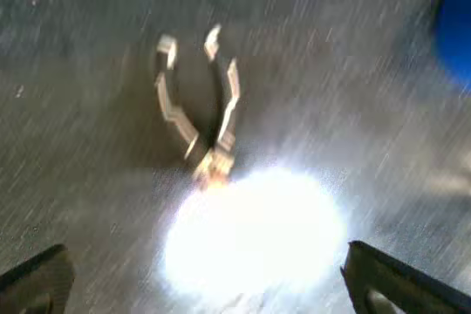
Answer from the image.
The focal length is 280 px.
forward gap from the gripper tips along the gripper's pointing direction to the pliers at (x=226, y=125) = 13.3cm
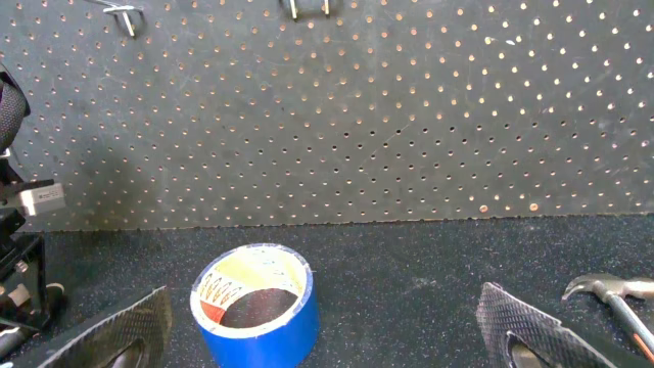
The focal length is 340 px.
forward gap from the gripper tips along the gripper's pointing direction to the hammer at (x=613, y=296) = 11.1cm
